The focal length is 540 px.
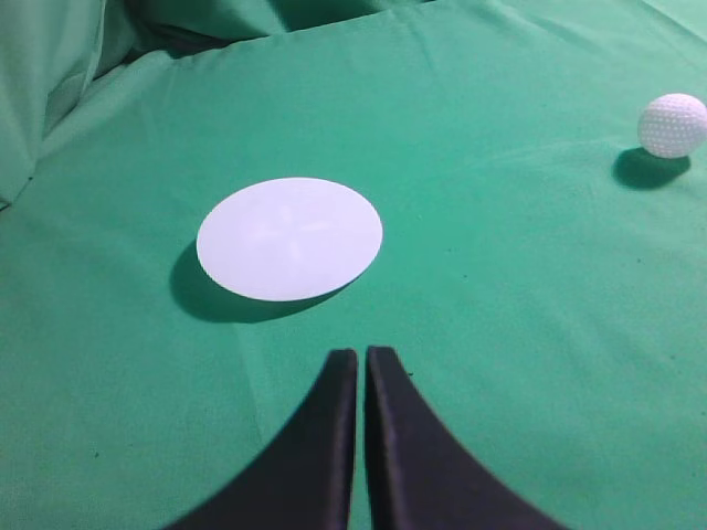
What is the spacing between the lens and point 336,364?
106 mm

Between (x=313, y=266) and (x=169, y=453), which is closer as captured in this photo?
(x=169, y=453)

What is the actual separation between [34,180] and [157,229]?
16.3 centimetres

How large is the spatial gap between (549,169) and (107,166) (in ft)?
1.199

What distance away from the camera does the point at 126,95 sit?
1.952ft

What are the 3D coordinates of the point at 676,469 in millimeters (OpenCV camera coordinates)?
(126, 87, 213)

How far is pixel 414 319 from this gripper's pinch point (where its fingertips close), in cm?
17.4

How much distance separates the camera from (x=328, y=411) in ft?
0.290

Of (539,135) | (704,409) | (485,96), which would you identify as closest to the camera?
(704,409)

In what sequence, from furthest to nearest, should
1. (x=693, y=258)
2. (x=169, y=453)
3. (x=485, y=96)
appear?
(x=485, y=96) > (x=693, y=258) > (x=169, y=453)

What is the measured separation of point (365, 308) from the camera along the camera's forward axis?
0.995 feet

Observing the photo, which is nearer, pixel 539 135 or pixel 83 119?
pixel 539 135

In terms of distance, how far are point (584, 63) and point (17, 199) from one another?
497 millimetres

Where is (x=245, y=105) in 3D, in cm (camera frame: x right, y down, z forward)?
(-10.6, -13.8, 53.4)

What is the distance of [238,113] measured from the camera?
523mm

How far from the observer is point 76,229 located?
16.15 inches

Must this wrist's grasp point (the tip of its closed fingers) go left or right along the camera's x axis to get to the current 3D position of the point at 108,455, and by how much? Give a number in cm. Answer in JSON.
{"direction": "left", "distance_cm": 11.9}

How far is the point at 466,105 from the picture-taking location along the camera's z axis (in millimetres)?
459

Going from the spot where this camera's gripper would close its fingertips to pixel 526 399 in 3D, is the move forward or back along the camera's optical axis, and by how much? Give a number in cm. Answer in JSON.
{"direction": "forward", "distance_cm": 12.6}

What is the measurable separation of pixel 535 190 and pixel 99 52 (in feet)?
1.659

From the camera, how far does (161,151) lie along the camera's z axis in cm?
48.6

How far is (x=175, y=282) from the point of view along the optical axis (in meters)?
0.347

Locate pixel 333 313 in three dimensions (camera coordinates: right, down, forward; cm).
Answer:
(-1.2, 3.8, 30.5)

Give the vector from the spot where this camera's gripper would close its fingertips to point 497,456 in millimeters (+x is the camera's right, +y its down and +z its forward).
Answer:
(58, 57, 109)

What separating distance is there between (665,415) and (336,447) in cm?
20.6

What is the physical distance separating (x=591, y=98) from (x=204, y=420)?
14.49 inches

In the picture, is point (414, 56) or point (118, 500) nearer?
point (118, 500)
